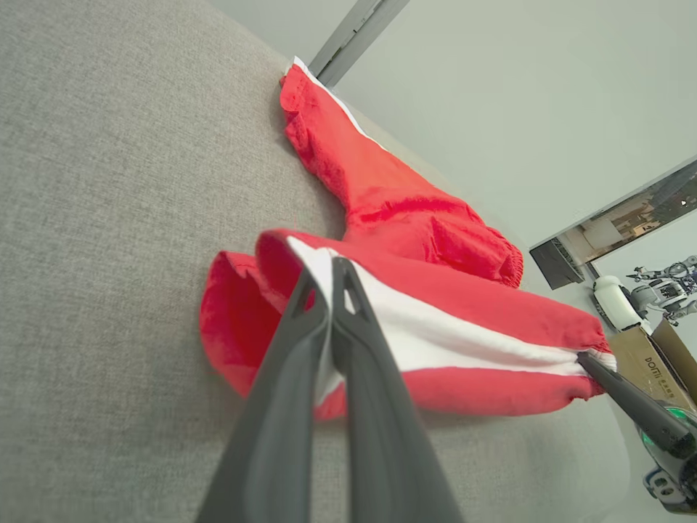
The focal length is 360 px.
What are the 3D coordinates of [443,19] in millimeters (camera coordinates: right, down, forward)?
(195, -495, 716)

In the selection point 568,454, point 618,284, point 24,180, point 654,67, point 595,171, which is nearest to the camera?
point 24,180

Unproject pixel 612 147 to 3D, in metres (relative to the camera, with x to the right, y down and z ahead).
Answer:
(0.774, -0.335, 1.075)

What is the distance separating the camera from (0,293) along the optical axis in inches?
4.22

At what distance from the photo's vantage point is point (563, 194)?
1.213 meters

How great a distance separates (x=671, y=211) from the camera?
3.869 m

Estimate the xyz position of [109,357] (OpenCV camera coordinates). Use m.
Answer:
(-0.089, 0.036, 0.124)

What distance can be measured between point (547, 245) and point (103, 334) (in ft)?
4.916

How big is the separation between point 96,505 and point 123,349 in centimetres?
5.1

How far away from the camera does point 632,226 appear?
4.114 meters

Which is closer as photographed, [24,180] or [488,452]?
[24,180]

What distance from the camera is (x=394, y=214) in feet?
0.976

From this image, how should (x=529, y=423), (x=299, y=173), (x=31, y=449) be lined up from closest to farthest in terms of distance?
(x=31, y=449) → (x=299, y=173) → (x=529, y=423)

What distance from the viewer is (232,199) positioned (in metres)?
0.199

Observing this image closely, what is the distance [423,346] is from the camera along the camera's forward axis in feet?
0.499

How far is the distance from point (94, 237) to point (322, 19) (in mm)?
715

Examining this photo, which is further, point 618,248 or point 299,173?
point 618,248

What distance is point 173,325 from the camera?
146mm

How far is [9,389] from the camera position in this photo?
10.1 cm

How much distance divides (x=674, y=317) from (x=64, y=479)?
4395mm

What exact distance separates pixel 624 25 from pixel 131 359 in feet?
3.604

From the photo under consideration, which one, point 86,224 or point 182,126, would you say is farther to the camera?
point 182,126

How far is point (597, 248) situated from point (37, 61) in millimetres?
5120
